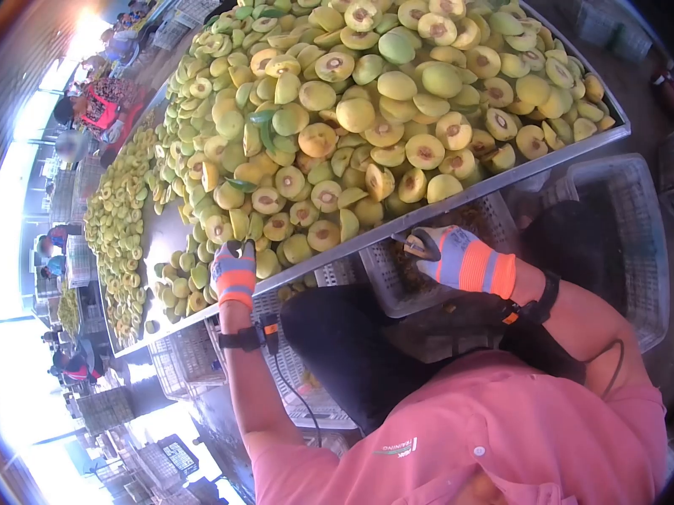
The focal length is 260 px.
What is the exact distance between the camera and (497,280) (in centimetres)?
26.2

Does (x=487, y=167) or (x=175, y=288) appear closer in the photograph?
(x=487, y=167)

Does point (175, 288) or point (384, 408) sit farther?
point (175, 288)

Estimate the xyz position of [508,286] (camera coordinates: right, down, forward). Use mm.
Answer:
(202, 38, 254)

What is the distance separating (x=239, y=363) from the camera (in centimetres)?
34.5

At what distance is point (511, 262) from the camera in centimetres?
26.2

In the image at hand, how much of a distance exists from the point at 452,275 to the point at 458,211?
20.33 inches

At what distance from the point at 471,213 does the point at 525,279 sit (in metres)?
0.515

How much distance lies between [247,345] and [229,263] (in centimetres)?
13.6

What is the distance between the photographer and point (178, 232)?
0.741 meters

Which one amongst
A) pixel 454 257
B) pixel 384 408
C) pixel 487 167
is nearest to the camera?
pixel 454 257

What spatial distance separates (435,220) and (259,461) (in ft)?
2.477

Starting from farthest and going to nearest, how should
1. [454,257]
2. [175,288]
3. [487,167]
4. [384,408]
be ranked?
[175,288]
[384,408]
[487,167]
[454,257]

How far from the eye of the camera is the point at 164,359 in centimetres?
120.1

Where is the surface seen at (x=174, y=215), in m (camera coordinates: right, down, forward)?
(-0.563, -0.135, 0.766)

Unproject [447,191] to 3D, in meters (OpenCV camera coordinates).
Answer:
(0.155, -0.088, 0.336)

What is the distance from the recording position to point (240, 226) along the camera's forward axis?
0.474m

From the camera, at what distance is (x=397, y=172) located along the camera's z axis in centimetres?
42.8

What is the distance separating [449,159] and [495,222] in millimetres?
322

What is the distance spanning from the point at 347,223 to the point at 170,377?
1.472 m

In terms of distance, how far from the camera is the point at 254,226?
500 millimetres

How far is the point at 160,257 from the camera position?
2.553ft

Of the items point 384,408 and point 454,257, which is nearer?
point 454,257
